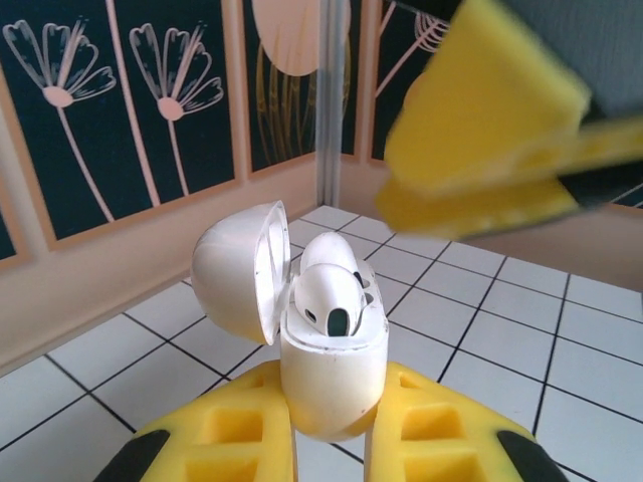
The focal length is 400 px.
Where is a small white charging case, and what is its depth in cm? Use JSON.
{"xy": [334, 376], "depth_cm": 6.6}
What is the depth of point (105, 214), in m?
0.533
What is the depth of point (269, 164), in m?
0.783
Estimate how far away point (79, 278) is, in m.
0.525
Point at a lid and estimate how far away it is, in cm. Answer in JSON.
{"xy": [242, 255], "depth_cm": 6.7}
